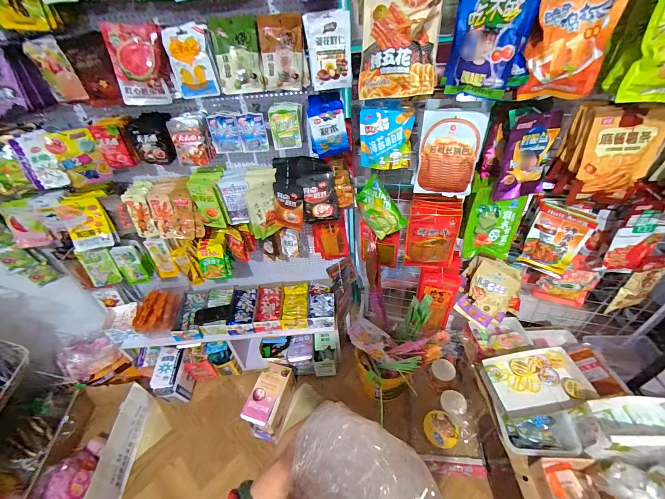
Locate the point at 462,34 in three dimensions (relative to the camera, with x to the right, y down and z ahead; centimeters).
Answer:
(29.9, -49.5, 68.2)

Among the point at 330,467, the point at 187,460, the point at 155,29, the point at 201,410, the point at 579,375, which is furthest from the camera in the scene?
the point at 201,410

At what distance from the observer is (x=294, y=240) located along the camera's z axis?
3.667 ft

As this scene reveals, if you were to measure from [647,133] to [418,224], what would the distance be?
0.576 m

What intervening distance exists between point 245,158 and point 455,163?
2.285 feet

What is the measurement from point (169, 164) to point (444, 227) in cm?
91.2

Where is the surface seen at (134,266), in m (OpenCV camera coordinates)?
(-0.747, 0.064, 1.117)

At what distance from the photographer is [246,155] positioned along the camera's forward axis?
1.050 m

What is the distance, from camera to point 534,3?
58.3 cm

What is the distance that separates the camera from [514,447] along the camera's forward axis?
859mm

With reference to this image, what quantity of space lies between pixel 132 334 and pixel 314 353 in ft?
2.600

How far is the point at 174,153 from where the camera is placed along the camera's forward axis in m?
0.928

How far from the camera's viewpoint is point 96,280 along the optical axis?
1144mm

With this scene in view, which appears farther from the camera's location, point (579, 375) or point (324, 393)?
point (324, 393)

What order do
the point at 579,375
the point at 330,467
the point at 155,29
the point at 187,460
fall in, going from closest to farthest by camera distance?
the point at 330,467, the point at 155,29, the point at 579,375, the point at 187,460

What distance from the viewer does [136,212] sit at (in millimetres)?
1013

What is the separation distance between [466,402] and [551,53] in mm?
1205

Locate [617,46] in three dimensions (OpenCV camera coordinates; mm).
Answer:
(640, -456, 664)

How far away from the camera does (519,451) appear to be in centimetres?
84.9

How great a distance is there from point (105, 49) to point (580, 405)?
160.3 cm

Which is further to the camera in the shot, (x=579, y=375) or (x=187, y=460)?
(x=187, y=460)

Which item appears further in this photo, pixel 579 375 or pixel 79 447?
pixel 79 447

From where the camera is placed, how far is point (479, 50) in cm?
65.6
